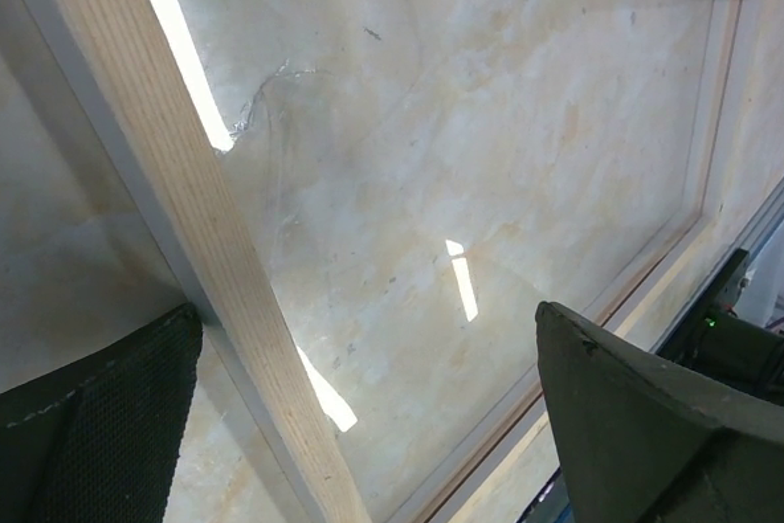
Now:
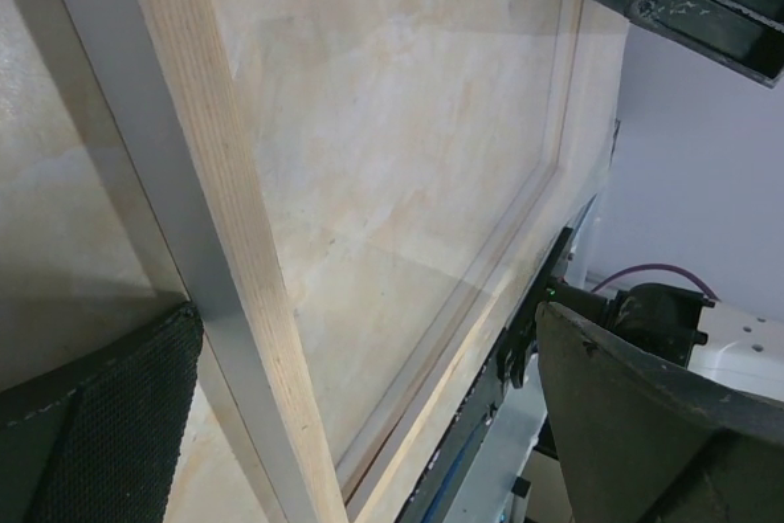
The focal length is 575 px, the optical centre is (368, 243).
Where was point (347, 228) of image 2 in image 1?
[411, 266]
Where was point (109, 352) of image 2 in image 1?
on the gripper
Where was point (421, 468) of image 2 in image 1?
[528, 499]
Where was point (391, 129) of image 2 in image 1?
[464, 165]
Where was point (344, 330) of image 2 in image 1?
[414, 363]
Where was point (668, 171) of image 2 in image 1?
out of view
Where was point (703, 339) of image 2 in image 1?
out of view
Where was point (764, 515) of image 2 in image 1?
on the gripper
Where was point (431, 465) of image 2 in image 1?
[541, 497]
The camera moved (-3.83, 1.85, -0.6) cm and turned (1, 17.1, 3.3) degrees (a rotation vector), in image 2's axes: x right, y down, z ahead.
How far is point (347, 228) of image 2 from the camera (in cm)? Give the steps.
Same point in image 1: (411, 266)
Lens distortion: small
Corrected for the turn = (411, 266) rotated by (-1, -17.1, -3.3) degrees = (239, 279)
Parallax in x = 239 - 347 = -108 px
Pixels from centre = 239 - 368 = -129 px
Depth = (focal length · move right - pixels from centre · move ahead) / parallax = (575 · (-3.83) - (-129) · (-0.6)) / (-108) = (-2202.25 - 77.4) / (-108) = -2279.65 / (-108) = 21.1 cm
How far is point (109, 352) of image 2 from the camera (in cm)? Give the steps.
Same point in image 1: it moves with the camera, so can't triangulate
Depth ≈ 10.6 cm
